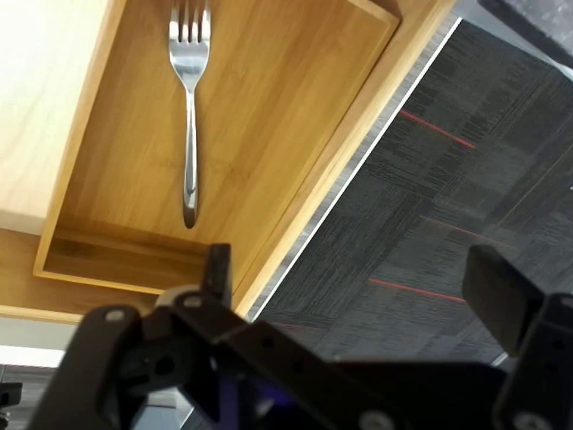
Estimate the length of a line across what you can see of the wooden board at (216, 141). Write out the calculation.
Actual size ≈ 15.9 cm
Opposite edges: (80, 103), (315, 169)
Size in pixels = √((315 - 80)² + (169 - 103)²) = 244 px
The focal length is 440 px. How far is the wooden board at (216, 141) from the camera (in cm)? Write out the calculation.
Distance from the camera = focal length × actual size / size in pixels = 440 × 15.9 / 244 = 28.7 cm
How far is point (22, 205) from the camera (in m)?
0.34
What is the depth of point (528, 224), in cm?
176.9
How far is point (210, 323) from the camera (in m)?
0.11
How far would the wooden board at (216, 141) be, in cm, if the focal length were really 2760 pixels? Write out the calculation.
Distance from the camera = focal length × actual size / size in pixels = 2760 × 15.9 / 244 = 179.9 cm
